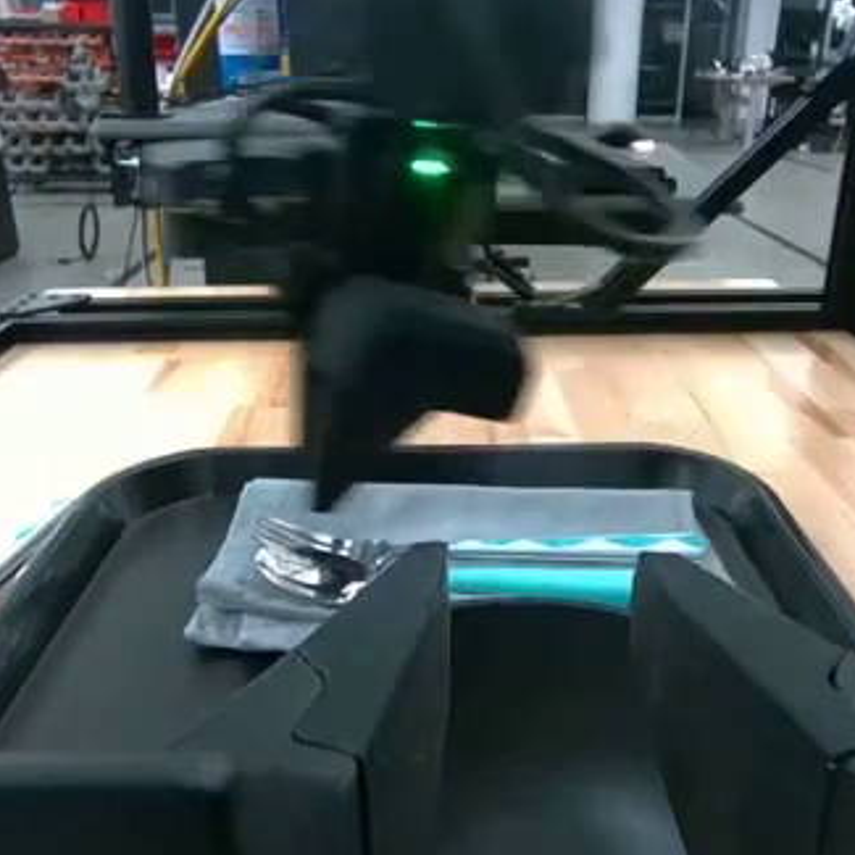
Alignment to the grey napkin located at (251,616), two components please: lateral and vertical. [centimetres]
Left 10.1 cm, down 14.1 cm
How much more must the gripper move forward for its fingers to be level with the grey napkin? [centimetres]
~21.5 cm
